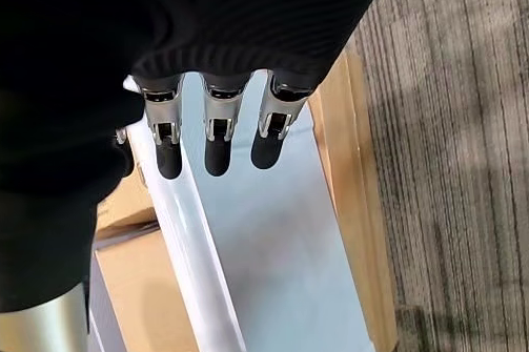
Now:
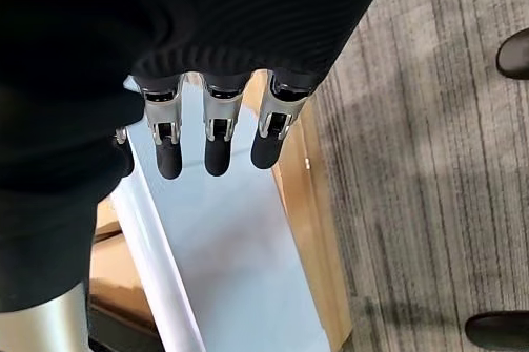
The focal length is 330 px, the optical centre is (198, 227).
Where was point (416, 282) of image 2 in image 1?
[479, 290]
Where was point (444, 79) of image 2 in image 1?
[525, 58]
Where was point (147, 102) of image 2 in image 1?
on the gripper
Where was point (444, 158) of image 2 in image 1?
[521, 149]
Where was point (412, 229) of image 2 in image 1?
[478, 231]
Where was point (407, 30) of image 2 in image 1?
[482, 3]
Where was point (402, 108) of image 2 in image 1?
[472, 91]
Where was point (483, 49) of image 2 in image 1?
out of view
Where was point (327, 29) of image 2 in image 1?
on the gripper
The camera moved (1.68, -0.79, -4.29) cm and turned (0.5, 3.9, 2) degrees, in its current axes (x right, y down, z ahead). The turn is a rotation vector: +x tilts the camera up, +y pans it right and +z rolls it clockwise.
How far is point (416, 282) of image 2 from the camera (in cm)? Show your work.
Match in image 1: (479, 290)
Lens distortion: small
Without the rotation = (479, 290) rotated by (-0.5, -3.9, -2) degrees = (445, 281)
Shift in x = 445 - 416 = 29 px
Pixels from centre = 445 - 198 = 247 px
Depth = (focal length * move right - pixels from centre * move ahead) / shift = (330 * 1.68 - 247 * (-4.29)) / 29 = (554.4 - (-1059.63)) / 29 = 1614.03 / 29 = 55.7 cm
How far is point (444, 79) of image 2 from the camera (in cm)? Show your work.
Match in image 1: (525, 58)
Lens distortion: too large to triangulate
Estimated depth ≈ 46.8 cm
